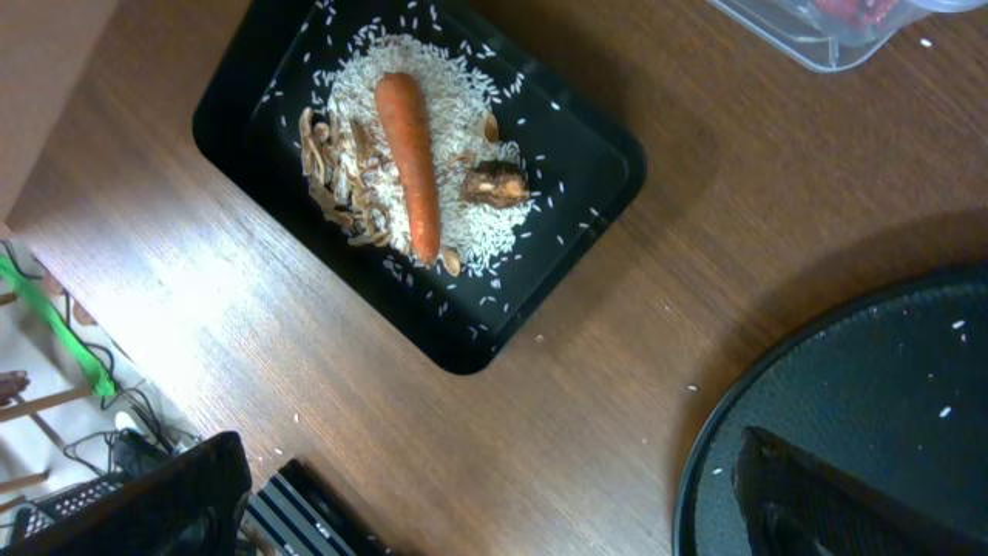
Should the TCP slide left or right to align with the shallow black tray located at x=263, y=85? left
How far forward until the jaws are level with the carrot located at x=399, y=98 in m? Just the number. 0.266
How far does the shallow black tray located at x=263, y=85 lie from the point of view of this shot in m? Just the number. 0.370
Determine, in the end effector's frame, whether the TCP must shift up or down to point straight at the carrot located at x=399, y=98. up
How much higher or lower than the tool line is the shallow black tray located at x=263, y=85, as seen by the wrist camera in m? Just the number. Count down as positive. -0.039
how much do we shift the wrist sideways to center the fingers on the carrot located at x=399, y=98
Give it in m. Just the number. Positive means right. -0.062
